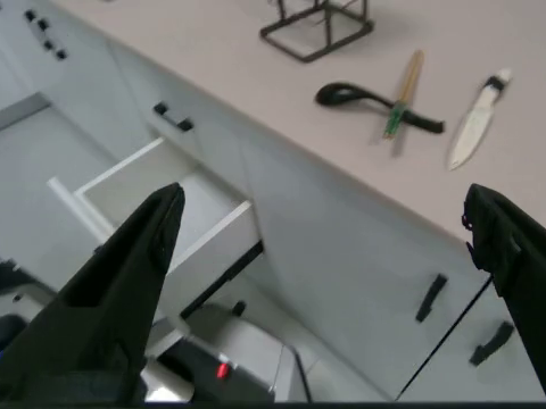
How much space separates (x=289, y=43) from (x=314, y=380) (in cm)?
84.8

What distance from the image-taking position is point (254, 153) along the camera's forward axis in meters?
0.569

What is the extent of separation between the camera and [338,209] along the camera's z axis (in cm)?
48.5

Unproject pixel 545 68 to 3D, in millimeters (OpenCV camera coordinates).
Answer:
(387, -194, 493)

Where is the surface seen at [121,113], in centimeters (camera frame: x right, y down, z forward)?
(-40.9, -24.7, 102.6)

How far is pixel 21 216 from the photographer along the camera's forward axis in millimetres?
1497

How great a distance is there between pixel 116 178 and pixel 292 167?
532 mm

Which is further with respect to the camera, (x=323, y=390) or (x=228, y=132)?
(x=323, y=390)

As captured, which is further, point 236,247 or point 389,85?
point 236,247

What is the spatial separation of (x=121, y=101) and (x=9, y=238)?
0.873 metres

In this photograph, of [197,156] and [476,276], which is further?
[197,156]

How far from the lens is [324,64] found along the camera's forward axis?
0.543 metres

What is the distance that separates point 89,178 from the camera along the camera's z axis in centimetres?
152.7

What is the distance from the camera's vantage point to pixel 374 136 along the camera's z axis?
1.433ft

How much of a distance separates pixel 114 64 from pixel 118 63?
4.0 cm

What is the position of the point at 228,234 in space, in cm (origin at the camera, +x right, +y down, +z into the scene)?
(-8.9, 6.0, 74.5)

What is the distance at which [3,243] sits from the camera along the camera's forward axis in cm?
144.2

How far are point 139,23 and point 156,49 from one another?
110mm

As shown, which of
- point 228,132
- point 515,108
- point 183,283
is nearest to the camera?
point 515,108

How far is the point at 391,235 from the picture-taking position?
430 millimetres

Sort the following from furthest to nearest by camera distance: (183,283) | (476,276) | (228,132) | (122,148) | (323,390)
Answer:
(122,148) → (323,390) → (183,283) → (228,132) → (476,276)

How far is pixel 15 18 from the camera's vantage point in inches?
51.79

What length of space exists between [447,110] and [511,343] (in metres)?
0.288
